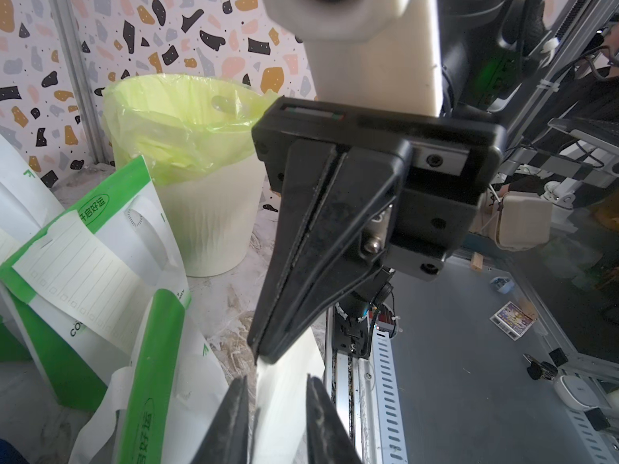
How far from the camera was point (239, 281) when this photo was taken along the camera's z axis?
55.3 cm

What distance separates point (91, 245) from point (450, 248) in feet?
0.967

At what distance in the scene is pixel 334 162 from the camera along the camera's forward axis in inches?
4.20

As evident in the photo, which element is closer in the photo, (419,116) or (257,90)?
(419,116)

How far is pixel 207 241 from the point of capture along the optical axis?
1.560ft

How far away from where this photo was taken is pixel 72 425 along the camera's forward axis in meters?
0.308

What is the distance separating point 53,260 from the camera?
0.663 feet

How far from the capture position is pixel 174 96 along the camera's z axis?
0.505m

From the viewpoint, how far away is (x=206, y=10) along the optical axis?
56.7cm

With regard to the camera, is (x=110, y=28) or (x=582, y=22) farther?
(x=110, y=28)

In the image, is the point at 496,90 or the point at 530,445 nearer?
the point at 496,90

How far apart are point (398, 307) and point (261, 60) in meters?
0.614

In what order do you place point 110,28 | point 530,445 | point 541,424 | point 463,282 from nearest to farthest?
1. point 530,445
2. point 541,424
3. point 110,28
4. point 463,282

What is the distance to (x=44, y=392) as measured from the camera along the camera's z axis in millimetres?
320

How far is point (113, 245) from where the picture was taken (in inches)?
10.50

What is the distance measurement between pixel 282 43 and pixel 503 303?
800mm

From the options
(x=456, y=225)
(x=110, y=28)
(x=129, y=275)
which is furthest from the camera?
(x=110, y=28)

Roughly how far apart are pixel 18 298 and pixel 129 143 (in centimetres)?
22.2

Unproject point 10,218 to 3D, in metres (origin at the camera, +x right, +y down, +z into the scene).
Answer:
(-0.410, -0.018, 0.322)

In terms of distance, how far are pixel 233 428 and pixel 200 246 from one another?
450mm

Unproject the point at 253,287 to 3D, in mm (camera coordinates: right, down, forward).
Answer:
(-122, 110, 554)

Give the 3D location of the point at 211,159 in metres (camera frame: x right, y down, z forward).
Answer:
(-0.140, -0.094, 0.365)
